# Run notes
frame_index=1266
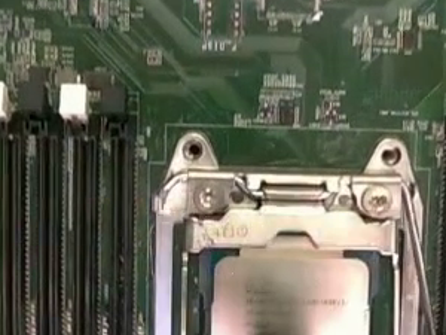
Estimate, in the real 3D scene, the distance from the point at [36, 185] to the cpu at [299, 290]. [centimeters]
Looks like 7.9 cm.
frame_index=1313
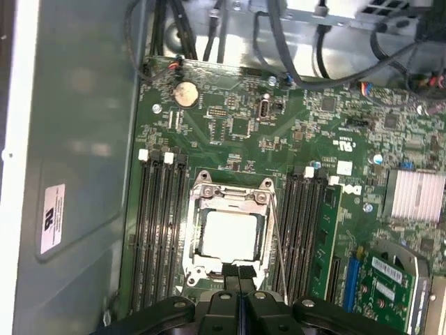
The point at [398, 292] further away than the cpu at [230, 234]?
nope
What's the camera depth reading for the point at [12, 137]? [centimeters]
That's 8.9 cm.
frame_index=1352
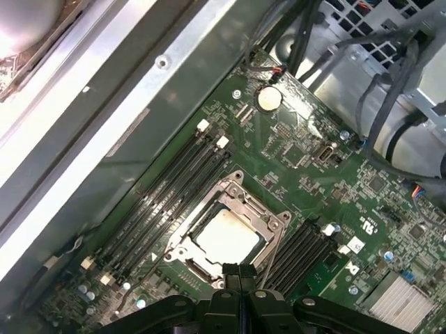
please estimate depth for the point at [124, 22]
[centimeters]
25.6 cm from the camera.
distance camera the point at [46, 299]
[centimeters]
Estimated at 24.4 cm.
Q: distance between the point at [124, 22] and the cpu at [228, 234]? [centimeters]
They're about 21.8 cm apart.
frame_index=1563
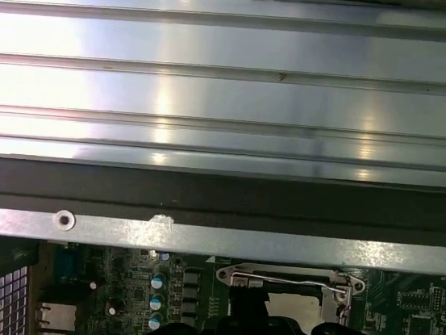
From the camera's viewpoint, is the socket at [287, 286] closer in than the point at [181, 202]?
nope
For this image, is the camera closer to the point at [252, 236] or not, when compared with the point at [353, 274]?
yep
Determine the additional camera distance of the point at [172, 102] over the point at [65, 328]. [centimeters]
About 5.0 cm further away.
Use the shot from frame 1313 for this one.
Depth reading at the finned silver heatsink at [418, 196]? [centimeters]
23.9 cm from the camera.
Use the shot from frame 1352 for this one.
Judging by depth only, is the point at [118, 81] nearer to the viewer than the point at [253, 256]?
yep
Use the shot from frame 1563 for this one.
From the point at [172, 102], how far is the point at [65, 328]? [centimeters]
I get 17.3 cm.
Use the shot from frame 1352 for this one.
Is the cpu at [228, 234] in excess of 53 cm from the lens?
nope
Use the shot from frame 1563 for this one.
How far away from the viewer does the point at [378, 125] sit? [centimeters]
About 24.3 cm.
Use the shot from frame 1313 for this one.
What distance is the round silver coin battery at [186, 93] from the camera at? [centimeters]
Depth: 23.1 cm.
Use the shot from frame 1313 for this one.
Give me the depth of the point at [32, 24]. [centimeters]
8.7 cm from the camera.
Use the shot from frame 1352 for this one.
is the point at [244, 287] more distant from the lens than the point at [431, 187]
nope
